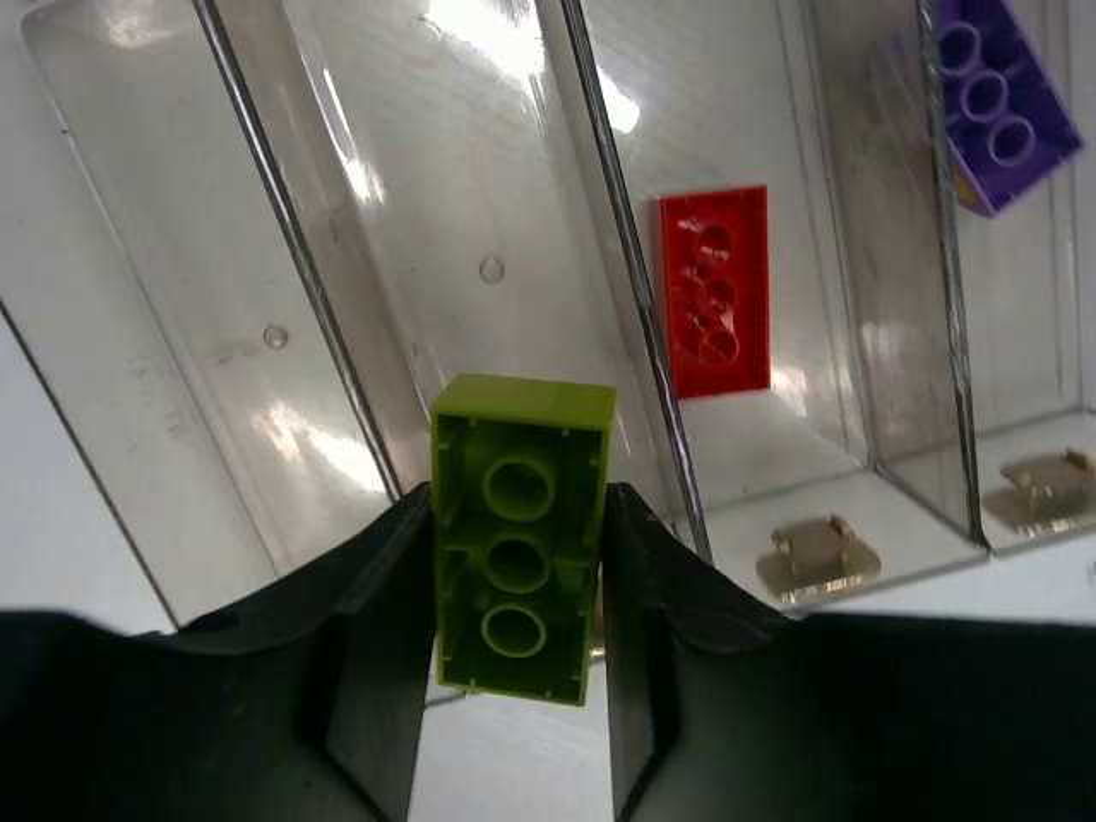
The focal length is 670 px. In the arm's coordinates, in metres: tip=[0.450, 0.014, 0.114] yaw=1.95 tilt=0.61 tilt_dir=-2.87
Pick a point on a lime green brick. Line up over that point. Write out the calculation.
Lime green brick: pixel (519, 557)
Going straight down, the gripper lands at: (515, 498)
Gap right in the image ≈ 0.000 m
Gap up in the image ≈ -0.005 m
Image right, in the arm's axes = (cos(yaw), sin(yaw)) = (cos(1.95), sin(1.95)) = (-0.370, 0.929)
Image up, in the arm's axes = (-sin(yaw), cos(yaw)) = (-0.929, -0.370)
Move = gap right * image right + gap up * image up = 0.000 * (-0.370, 0.929) + (-0.005) * (-0.929, -0.370) = (0.005, 0.002) m
Goal = tip + move = (0.450, 0.014) + (0.005, 0.002) = (0.455, 0.016) m
Length of the move = sqrt(0.005^2 + 0.002^2) = 0.005 m
Already lined up (within 0.02 m)? 0.005 < 0.02, so yes
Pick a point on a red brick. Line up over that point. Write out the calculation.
Red brick: pixel (716, 291)
Going straight down, the gripper lands at: (515, 498)
Gap right in the image ≈ 0.064 m
Gap up in the image ≈ 0.039 m
Image right, in the arm's axes = (cos(yaw), sin(yaw)) = (cos(1.95), sin(1.95)) = (-0.370, 0.929)
Image up, in the arm's axes = (-sin(yaw), cos(yaw)) = (-0.929, -0.370)
Move = gap right * image right + gap up * image up = 0.064 * (-0.370, 0.929) + 0.039 * (-0.929, -0.370) = (-0.060, 0.045) m
Goal = tip + move = (0.450, 0.014) + (-0.060, 0.045) = (0.390, 0.059) m
Length of the move = sqrt((-0.060)^2 + 0.045^2) = 0.075 m
Already lined up (within 0.02 m)? 0.075 >= 0.02, so no
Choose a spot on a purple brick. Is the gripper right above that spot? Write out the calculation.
Purple brick: pixel (994, 96)
Going straight down, the gripper lands at: (515, 498)
Gap right in the image ≈ 0.140 m
Gap up in the image ≈ 0.095 m
Image right, in the arm's axes = (cos(yaw), sin(yaw)) = (cos(1.95), sin(1.95)) = (-0.370, 0.929)
Image up, in the arm's axes = (-sin(yaw), cos(yaw)) = (-0.929, -0.370)
Move = gap right * image right + gap up * image up = 0.140 * (-0.370, 0.929) + 0.095 * (-0.929, -0.370) = (-0.140, 0.095) m
Goal = tip + move = (0.450, 0.014) + (-0.140, 0.095) = (0.310, 0.109) m
Length of the move = sqrt((-0.140)^2 + 0.095^2) = 0.169 m
Lined up (within 0.02 m)? 0.169 >= 0.02, so no
